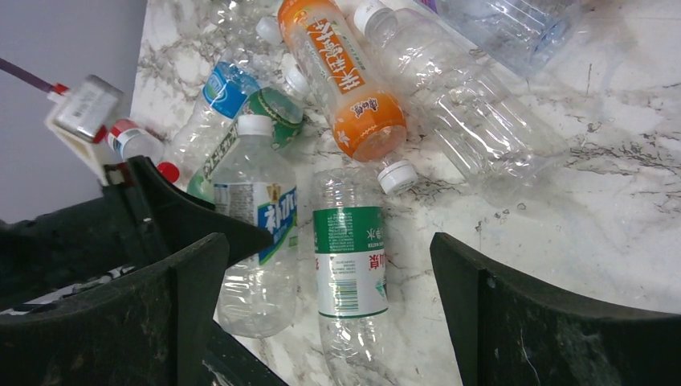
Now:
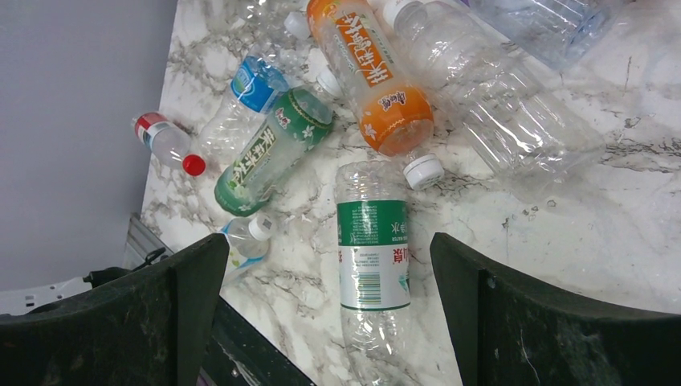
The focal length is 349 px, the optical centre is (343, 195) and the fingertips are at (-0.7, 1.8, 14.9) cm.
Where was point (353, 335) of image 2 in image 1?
[332, 343]
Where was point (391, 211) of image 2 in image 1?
[366, 218]
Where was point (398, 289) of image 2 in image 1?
[375, 295]
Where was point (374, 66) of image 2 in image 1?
[346, 73]
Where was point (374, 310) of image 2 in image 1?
[351, 317]
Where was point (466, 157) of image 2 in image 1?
[439, 162]
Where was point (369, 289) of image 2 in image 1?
[346, 297]
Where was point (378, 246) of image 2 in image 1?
[354, 253]
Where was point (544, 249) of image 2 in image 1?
[516, 251]
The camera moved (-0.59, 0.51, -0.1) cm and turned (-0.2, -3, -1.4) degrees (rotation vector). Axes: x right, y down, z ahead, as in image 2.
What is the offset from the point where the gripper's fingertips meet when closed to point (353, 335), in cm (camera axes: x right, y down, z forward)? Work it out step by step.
Same point in image 1: (332, 343)
Lens distortion: small
Without the rotation = (332, 343) rotated by (0.2, 3, 1.4) degrees = (347, 341)
Disparity in x = 347 − 353 = -6 px, too small to triangulate
Depth ≈ 29.3 cm
Right of the camera = (x − centre x) × depth ÷ focal length = (353 − 343) × 29.3 ÷ 349 = 0.8 cm
Down from the camera = (y − centre y) × depth ÷ focal length = (335 − 195) × 29.3 ÷ 349 = 11.8 cm
From the fingertips = (right, down, depth) − fingertips = (0.8, 11.8, 29.3) − (-0.7, 1.8, 14.9) = (1.5, 10.0, 14.4) cm
Would closing now pinch that exact spot? no
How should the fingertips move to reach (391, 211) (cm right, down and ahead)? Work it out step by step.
Same point in image 1: (366, 218)
Lens distortion: small
Without the rotation = (366, 218) rotated by (0.2, 3, 1.4) degrees = (384, 218)
Disparity in x = 384 − 391 = -7 px, too small to triangulate
Depth ≈ 29.7 cm
Right of the camera = (x − centre x) × depth ÷ focal length = (391 − 343) × 29.7 ÷ 349 = 4.1 cm
Down from the camera = (y − centre y) × depth ÷ focal length = (211 − 195) × 29.7 ÷ 349 = 1.4 cm
From the fingertips = (right, down, depth) − fingertips = (4.1, 1.4, 29.7) − (-0.7, 1.8, 14.9) = (4.8, -0.4, 14.8) cm
Would closing now pinch that exact spot? no
